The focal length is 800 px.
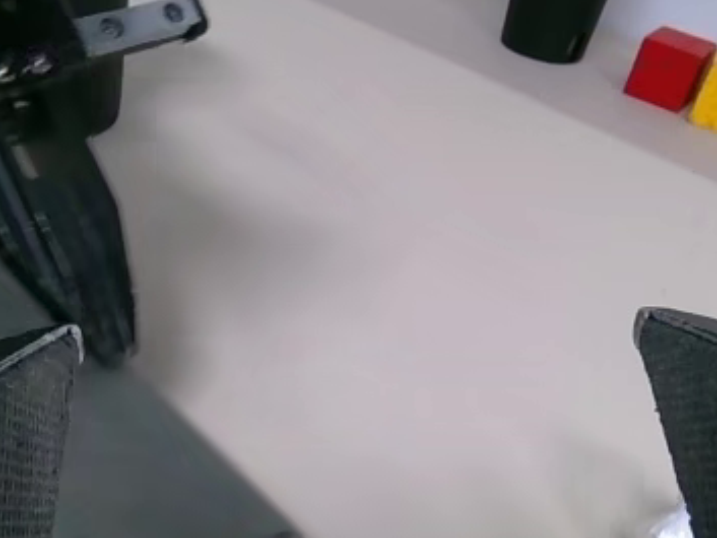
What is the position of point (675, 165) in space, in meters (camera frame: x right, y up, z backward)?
(0.176, 0.057, -0.467)

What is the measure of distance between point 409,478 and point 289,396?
0.147 feet

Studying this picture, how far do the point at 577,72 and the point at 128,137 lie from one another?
33.4 cm

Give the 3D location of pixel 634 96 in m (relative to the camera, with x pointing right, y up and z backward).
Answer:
(0.181, 0.114, -0.554)

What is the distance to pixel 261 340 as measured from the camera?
0.270 meters

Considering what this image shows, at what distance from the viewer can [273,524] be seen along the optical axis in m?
0.179

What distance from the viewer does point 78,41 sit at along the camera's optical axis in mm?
196

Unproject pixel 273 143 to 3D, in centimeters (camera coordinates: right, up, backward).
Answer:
(-4.3, 6.2, -39.9)

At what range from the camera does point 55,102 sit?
0.198 meters

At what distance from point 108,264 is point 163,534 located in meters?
0.069

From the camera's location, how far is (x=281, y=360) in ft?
0.863

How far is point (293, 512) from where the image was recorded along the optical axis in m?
0.214

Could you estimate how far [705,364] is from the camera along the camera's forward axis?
0.091 metres

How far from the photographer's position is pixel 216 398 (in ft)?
0.792

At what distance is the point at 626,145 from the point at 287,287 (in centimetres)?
26.9

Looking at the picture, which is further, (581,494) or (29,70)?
(581,494)

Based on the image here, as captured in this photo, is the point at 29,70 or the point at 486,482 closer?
the point at 29,70

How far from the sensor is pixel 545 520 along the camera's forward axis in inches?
9.12

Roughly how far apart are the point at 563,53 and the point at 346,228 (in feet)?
1.017

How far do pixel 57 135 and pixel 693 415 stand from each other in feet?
0.533
